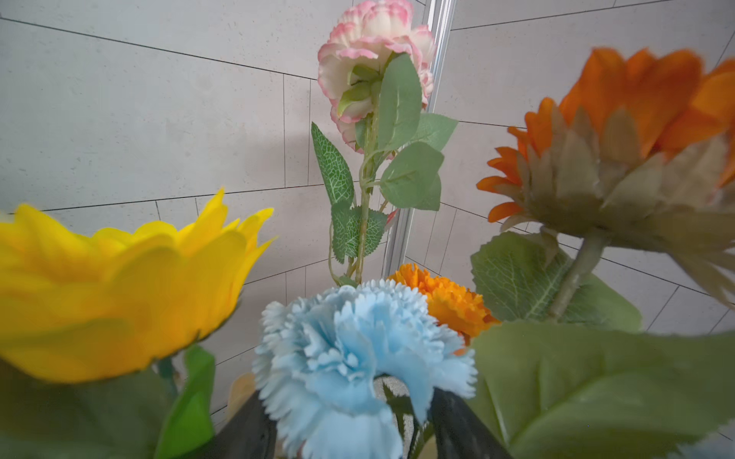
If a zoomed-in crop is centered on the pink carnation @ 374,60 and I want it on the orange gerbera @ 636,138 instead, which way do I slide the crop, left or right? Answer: right
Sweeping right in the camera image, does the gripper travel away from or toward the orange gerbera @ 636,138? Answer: toward
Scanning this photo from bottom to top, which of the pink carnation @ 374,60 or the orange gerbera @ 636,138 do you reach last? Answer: the pink carnation
